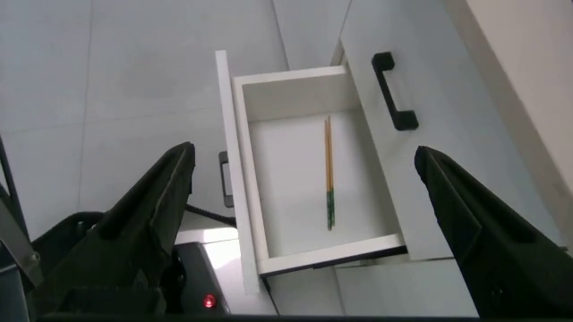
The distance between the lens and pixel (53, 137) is 102.0 cm.
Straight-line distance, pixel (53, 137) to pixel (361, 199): 106.7 cm.
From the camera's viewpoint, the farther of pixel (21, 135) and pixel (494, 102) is pixel (21, 135).
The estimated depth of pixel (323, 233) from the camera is 54.6 cm.
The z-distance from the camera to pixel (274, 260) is 40.6 cm.
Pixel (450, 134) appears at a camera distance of 26.2 cm.
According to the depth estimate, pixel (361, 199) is 57.3 cm from the camera.
